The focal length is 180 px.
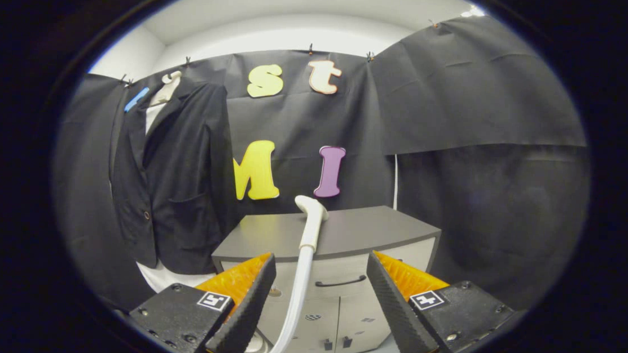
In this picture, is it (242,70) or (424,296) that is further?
(242,70)

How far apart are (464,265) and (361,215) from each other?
570 millimetres

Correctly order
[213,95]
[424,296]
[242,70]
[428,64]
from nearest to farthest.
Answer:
1. [424,296]
2. [213,95]
3. [428,64]
4. [242,70]

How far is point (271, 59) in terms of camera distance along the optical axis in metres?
0.839

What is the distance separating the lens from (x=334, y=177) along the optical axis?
3.239 feet

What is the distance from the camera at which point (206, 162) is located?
401mm

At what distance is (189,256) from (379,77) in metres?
1.247

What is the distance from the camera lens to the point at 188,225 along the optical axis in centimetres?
35.9

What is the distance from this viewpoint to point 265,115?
0.870 meters

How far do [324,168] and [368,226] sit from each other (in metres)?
0.553

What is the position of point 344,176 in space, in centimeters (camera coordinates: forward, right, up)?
(100.7, 16.9, 0.2)

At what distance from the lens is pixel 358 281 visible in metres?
0.334

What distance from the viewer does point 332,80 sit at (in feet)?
2.958

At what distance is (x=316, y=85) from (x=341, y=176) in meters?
0.607

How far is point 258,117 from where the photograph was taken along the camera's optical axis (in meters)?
0.862

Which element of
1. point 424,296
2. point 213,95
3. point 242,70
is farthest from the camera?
point 242,70

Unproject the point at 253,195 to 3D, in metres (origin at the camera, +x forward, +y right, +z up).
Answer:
(0.863, -0.303, -0.108)

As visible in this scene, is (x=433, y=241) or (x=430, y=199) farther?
(x=430, y=199)

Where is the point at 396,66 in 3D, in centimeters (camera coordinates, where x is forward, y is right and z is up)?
(69.5, 41.5, 66.7)

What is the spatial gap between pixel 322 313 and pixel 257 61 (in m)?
1.349

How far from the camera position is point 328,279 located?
1.100 ft

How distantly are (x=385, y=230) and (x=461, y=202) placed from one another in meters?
0.421

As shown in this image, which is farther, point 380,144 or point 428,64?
point 380,144
